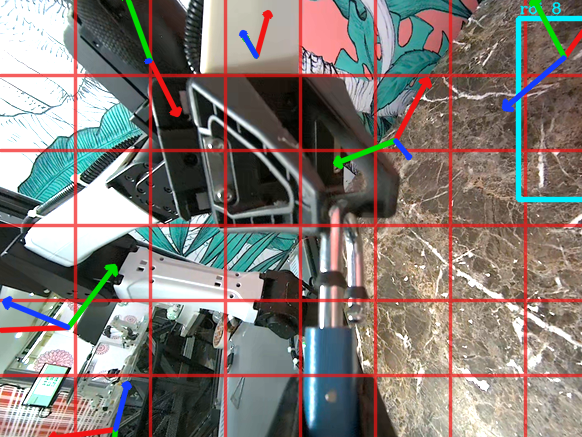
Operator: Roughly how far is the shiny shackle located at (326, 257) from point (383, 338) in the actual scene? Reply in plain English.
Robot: 35.8 centimeters
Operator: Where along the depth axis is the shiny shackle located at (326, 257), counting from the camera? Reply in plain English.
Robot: Somewhere near 8.5 centimeters.
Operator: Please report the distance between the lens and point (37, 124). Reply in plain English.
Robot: I'd say 60.8 centimeters.
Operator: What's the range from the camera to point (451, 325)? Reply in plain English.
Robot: I'd say 30.3 centimeters.
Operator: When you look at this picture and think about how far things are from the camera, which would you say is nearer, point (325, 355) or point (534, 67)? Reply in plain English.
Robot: point (325, 355)
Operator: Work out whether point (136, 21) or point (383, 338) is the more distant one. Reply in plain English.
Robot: Probably point (383, 338).
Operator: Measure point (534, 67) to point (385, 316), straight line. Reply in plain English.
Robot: Around 38.7 centimeters.
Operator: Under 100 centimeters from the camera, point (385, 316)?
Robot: Yes
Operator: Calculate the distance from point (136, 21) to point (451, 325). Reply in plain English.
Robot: It comes to 37.8 centimeters.
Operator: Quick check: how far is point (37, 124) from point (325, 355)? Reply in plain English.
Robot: Estimated: 75.2 centimeters.
